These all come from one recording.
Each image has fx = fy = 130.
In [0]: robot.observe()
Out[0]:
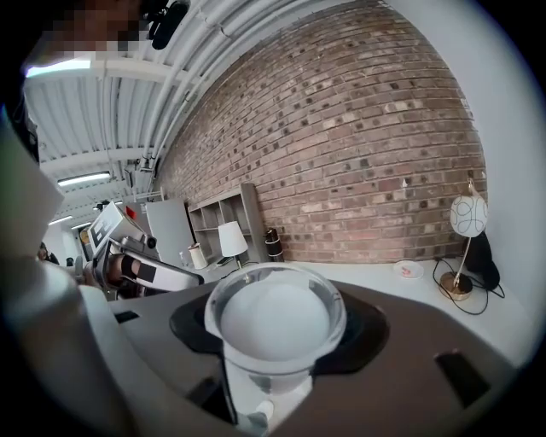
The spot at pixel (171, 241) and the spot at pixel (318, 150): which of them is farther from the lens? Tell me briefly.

That's the spot at pixel (171, 241).

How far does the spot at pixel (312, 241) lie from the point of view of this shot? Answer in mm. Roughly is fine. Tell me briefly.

Maybe 750 millimetres.

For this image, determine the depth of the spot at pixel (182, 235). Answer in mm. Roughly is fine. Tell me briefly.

The depth is 1476 millimetres.

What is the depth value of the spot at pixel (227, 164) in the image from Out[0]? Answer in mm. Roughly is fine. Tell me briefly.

999 millimetres.

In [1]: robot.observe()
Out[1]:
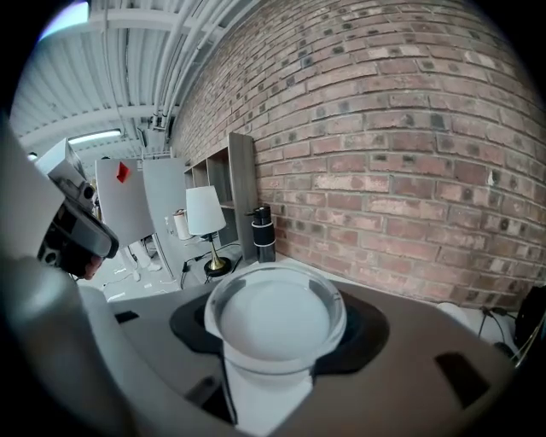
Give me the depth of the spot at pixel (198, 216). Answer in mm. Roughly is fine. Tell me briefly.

Around 442 millimetres.

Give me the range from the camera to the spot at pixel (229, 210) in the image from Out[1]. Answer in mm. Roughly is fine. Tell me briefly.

Maybe 790 millimetres.

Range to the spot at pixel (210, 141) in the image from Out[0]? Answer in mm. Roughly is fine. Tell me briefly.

Somewhere near 1068 millimetres.

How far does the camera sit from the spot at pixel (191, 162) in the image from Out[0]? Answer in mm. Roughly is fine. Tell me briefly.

1346 millimetres from the camera.

